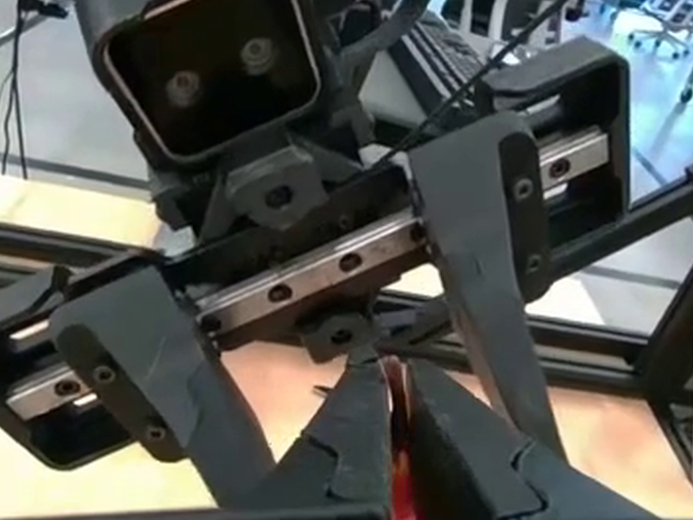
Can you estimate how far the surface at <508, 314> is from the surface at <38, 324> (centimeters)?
10.7

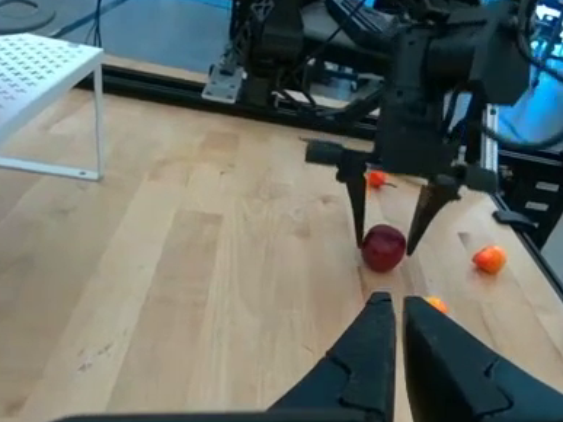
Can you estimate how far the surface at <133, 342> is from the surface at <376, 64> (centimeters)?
91.9

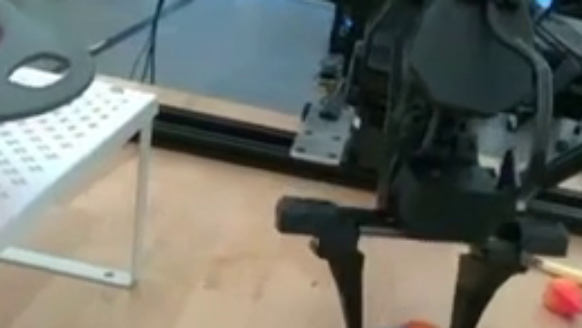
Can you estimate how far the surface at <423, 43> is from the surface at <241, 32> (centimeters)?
425.4

